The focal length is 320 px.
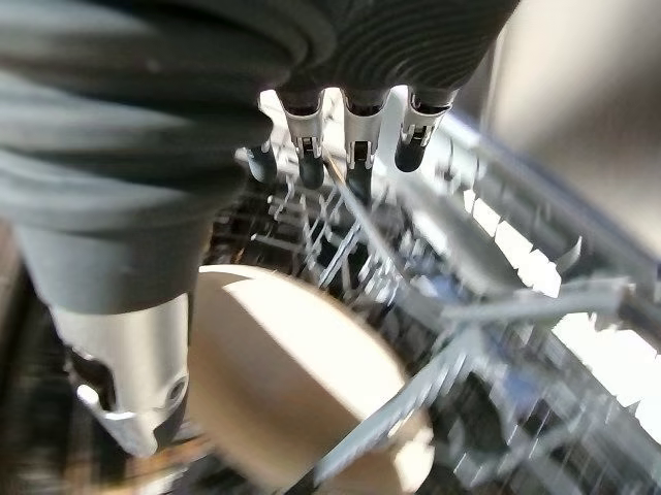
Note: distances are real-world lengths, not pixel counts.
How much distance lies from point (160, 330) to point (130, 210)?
0.094ft

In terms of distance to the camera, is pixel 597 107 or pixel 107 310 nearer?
pixel 107 310

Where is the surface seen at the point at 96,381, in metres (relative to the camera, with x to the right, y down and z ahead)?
(-0.047, 0.026, 0.071)

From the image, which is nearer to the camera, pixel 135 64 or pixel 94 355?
pixel 135 64

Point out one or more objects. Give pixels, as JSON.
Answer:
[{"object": "plate", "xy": [279, 370]}]

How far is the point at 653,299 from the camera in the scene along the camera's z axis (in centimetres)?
19.6

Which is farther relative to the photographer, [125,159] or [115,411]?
[115,411]

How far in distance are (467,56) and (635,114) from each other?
23.5 centimetres

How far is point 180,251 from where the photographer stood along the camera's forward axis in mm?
61

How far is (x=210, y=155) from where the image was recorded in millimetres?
54

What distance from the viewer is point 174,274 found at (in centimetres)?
6.2

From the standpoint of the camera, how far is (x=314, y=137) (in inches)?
6.01

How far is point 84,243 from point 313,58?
5.5 centimetres

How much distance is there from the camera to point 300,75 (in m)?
0.078

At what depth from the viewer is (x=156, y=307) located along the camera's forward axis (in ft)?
0.208

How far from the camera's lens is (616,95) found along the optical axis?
22.1 cm

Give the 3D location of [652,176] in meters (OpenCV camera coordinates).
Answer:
(0.229, -0.059, 0.219)
